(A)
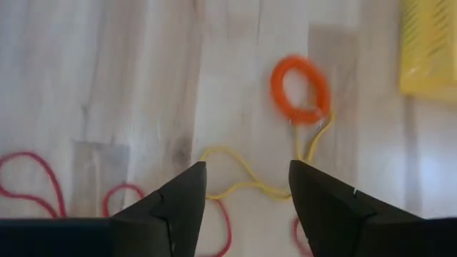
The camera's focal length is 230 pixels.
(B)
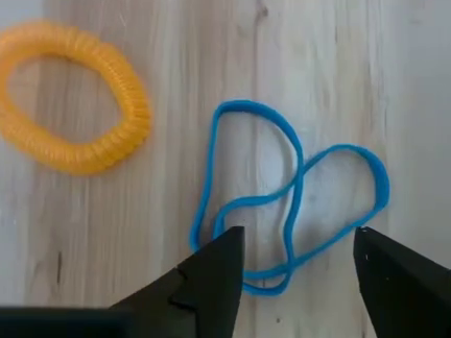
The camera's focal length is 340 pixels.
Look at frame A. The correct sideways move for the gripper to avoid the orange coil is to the left.
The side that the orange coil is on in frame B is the left.
